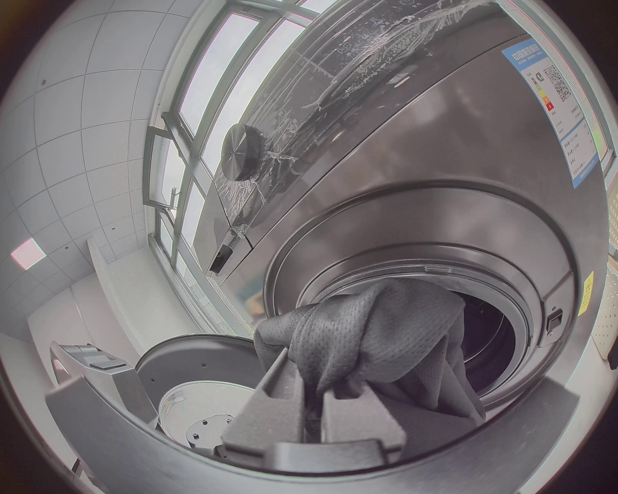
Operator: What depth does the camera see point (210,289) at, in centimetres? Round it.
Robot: roughly 231 cm
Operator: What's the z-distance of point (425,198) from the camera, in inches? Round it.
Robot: roughly 4 in
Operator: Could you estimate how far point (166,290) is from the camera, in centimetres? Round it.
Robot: roughly 280 cm
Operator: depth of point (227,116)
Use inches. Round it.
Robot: roughly 42 in
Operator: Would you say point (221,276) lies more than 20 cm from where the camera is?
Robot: yes
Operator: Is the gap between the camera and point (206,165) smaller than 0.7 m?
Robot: no
